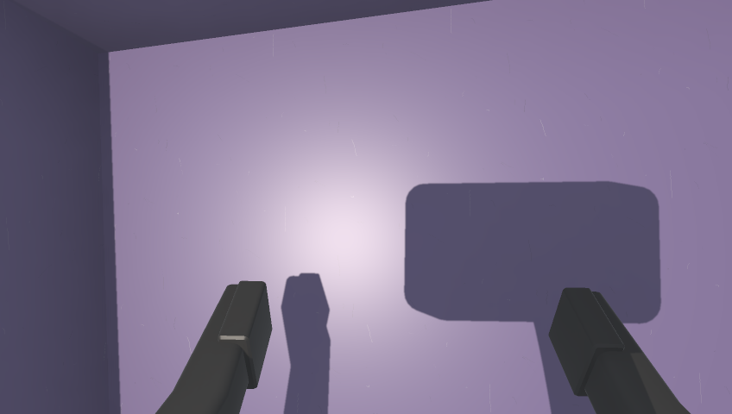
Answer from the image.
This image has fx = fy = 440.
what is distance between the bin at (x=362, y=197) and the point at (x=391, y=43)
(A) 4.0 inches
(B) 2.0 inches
(B)
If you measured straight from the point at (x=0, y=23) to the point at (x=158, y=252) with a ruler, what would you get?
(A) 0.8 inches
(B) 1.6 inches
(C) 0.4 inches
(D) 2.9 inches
(D)
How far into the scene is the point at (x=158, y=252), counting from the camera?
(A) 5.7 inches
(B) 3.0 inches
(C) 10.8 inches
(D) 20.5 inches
(A)
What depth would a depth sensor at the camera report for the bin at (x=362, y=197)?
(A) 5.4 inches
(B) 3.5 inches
(A)
